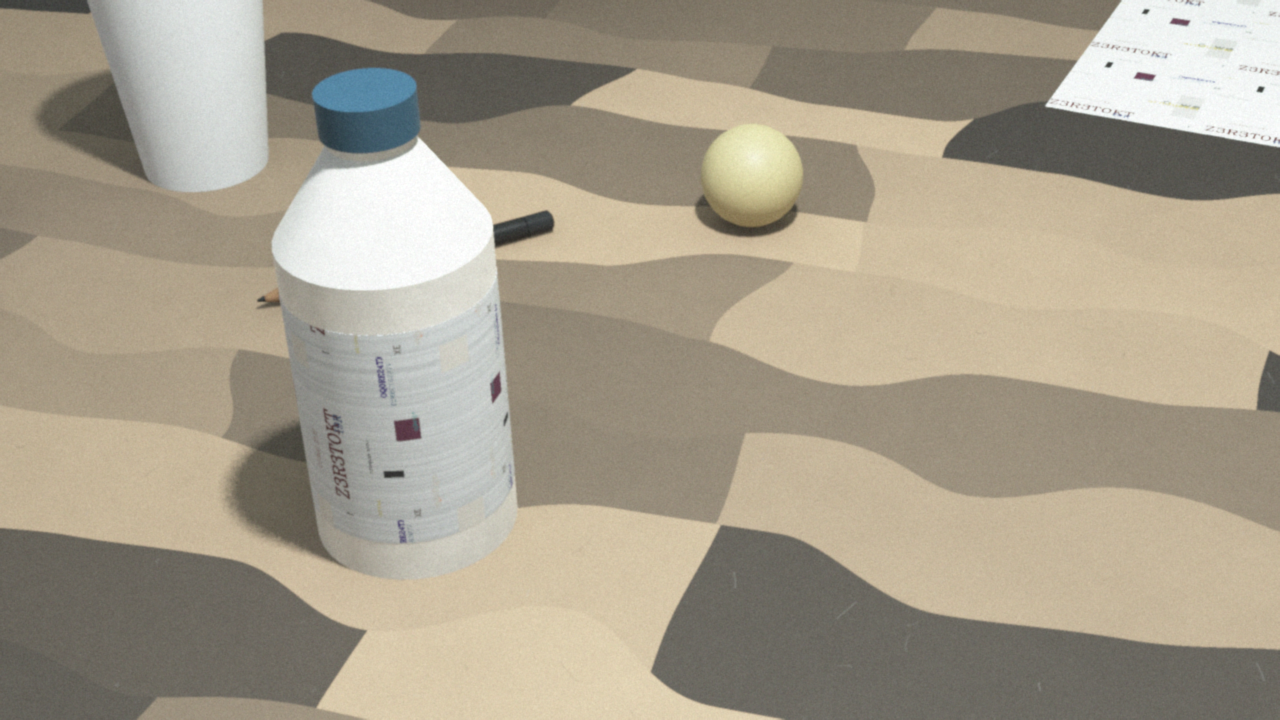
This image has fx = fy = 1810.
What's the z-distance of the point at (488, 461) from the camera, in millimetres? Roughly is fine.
The point at (488, 461) lies at roughly 573 millimeters from the camera.
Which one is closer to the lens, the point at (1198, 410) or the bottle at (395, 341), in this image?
Weighing the point at (1198, 410) against the bottle at (395, 341) for camera distance, the nearer is the bottle at (395, 341).
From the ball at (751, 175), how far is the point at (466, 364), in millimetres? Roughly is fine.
In the real scene, the ball at (751, 175) and the point at (466, 364) are separated by 227 millimeters, point to point.
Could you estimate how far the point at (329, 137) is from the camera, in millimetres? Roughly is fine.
Relative to the camera, the point at (329, 137) sits at a depth of 518 millimeters.
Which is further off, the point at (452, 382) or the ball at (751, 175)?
Of the pair the point at (452, 382) and the ball at (751, 175), the one farther out is the ball at (751, 175).
